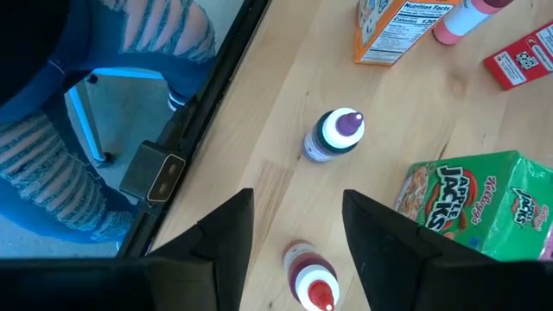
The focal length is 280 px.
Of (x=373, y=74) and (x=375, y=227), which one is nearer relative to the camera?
(x=375, y=227)

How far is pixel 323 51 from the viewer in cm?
30.6

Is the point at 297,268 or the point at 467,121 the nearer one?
the point at 297,268

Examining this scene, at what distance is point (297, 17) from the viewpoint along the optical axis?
1.019 ft

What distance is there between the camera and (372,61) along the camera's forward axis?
0.972 ft

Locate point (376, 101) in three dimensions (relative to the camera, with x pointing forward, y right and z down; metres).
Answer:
(0.301, 0.109, -0.056)

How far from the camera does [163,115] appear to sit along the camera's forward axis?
1091mm

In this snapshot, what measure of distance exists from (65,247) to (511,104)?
1289 mm

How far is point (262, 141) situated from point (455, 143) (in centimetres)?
20.7

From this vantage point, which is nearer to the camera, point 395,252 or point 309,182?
point 395,252

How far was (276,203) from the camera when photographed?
282 mm

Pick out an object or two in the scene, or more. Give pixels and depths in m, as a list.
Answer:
- violet-capped bottle [337,133]: 0.195 m
- red-capped bottle [311,278]: 0.181 m

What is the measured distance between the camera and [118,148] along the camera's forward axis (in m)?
1.067

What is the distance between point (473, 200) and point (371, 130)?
0.125 meters

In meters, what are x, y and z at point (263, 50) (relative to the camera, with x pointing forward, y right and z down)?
(0.303, -0.013, -0.112)

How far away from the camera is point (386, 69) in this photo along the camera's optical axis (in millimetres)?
307

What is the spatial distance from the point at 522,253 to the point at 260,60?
0.868 feet

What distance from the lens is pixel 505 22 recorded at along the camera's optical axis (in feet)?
1.057
